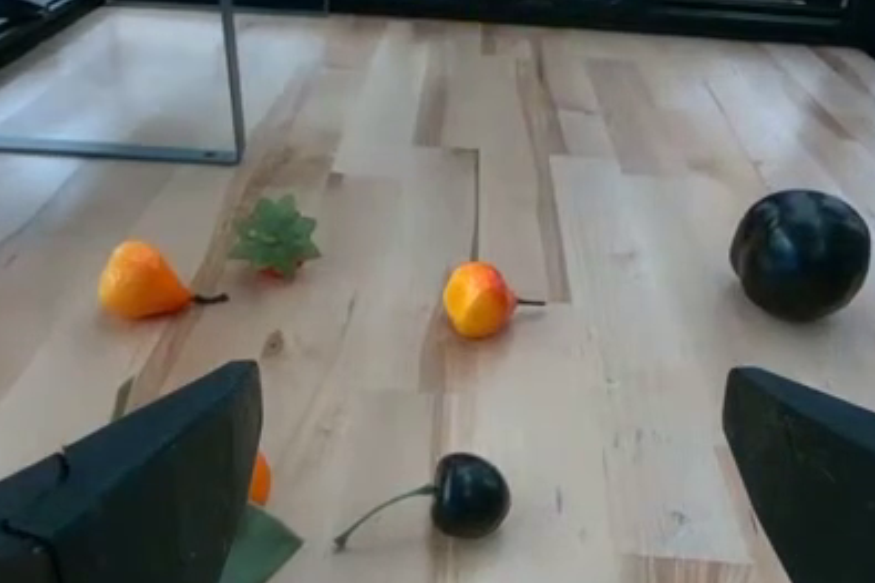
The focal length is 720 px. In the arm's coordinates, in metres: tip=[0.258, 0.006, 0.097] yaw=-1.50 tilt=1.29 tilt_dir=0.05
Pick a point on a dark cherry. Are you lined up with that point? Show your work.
Dark cherry: pixel (466, 493)
Going straight down, the gripper lands: below the picture
Offset right in the picture ≈ 0.004 m
Offset up in the picture ≈ 0.057 m
Picture right, in the arm's axes = (cos(yaw), sin(yaw)) = (cos(-1.50), sin(-1.50)) = (0.071, -0.997)
Picture up, in the arm's axes = (-sin(yaw), cos(yaw)) = (0.997, 0.071)
Move = offset right * picture right + offset up * picture up = 0.004 * (0.071, -0.997) + 0.057 * (0.997, 0.071) = (0.057, 0.000) m
Target = tip + move = (0.258, 0.006) + (0.057, 0.000) = (0.315, 0.006) m
Length of the move = sqrt(0.057^2 + 0.000^2) = 0.057 m
Lined up (within 0.02 m)? 0.057 >= 0.02, so no
